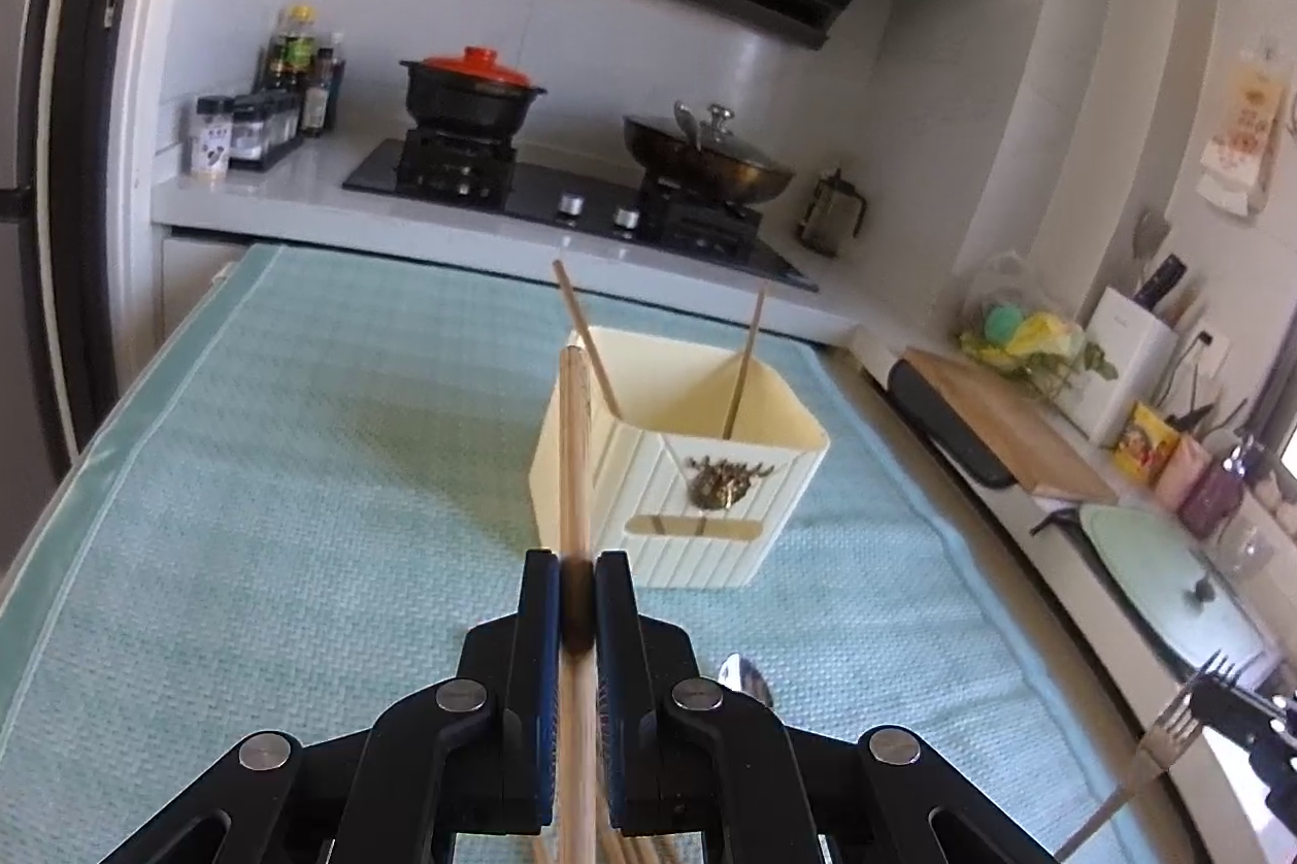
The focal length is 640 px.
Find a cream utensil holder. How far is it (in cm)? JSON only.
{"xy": [692, 505], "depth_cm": 37.2}
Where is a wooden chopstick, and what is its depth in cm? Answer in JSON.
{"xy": [537, 854], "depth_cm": 23.9}
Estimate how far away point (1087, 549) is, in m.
0.470
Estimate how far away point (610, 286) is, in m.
0.820
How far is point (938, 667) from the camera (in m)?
0.401
